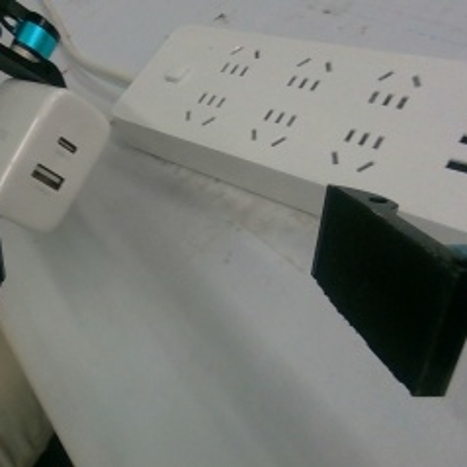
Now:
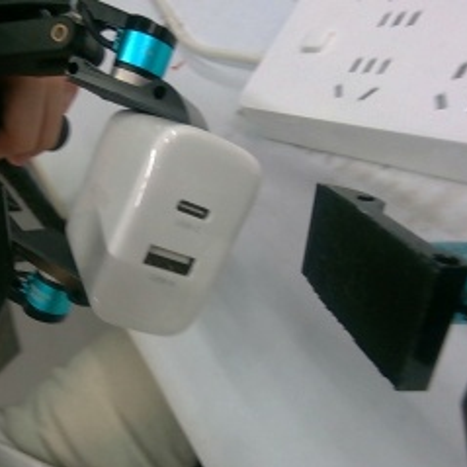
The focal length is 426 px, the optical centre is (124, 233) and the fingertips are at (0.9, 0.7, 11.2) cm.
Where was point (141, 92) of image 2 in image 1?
[33, 66]
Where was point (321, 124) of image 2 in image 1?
[173, 139]
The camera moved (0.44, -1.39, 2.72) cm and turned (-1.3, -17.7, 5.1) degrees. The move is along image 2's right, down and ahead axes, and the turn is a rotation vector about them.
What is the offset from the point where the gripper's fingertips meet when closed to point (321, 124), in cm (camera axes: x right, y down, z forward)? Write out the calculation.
Match in image 1: (173, 139)
Lens distortion: small
Corrected for the turn = (173, 139) rotated by (1.3, 17.7, -5.1) degrees = (306, 110)
Disparity in x = 306 − 321 = -15 px
Pixels from centre = 306 − 124 = 182 px
Depth = (focal length × move right − pixels from centre × move ahead) ÷ disparity = (426 × 0.44 − 182 × 2.72) ÷ (-15) = (187.44 − 495.04) ÷ (-15) = -307.6 ÷ (-15) = 20.5 cm
Right of the camera = (x − centre x) × depth ÷ focal length = (321 − 124) × 20.5 ÷ 426 = 9.5 cm
Down from the camera = (y − centre y) × depth ÷ focal length = (124 − 233) × 20.5 ÷ 426 = -5.2 cm
Offset = (right, down, depth) − fingertips = (9.5, -5.2, 20.5) − (0.9, 0.7, 11.2) = (8.6, -5.9, 9.3) cm
Would closing now pinch that exact spot? no
